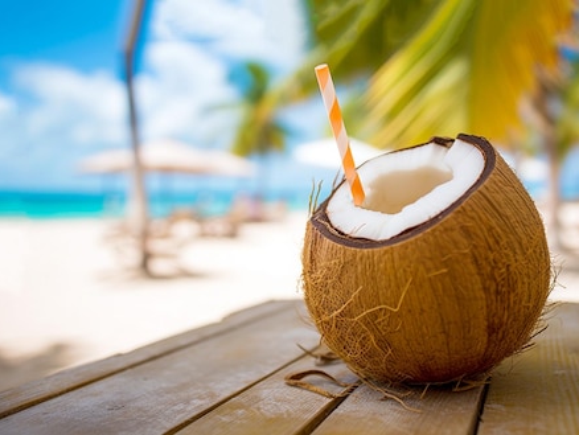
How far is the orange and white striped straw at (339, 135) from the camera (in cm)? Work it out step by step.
Edge pixels: (320, 65), (361, 206)
True size ≈ 7.5 cm
Size in pixels = √((361 − 320)² + (206 − 65)²) = 147 px
Focal length ≈ 600 px
Depth = focal length × true size ÷ size in pixels = 600 × 7.5 ÷ 147 = 30.6 cm
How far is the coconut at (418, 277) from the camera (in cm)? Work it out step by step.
Edge pixels: (301, 258), (550, 260)
True size ≈ 11.3 cm
Size in pixels = √((550 − 301)² + (260 − 258)²) = 249 px
Depth = focal length × true size ÷ size in pixels = 600 × 11.3 ÷ 249 = 27.2 cm
